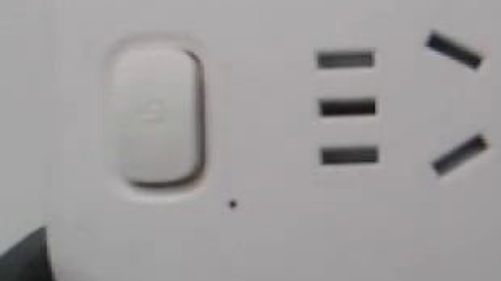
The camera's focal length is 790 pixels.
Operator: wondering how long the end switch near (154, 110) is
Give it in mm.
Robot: I'd say 18 mm.
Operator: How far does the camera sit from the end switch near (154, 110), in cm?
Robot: It's about 10 cm away.
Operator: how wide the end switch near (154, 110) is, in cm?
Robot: Maybe 1 cm.
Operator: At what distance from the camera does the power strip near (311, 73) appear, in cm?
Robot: Estimated at 10 cm.
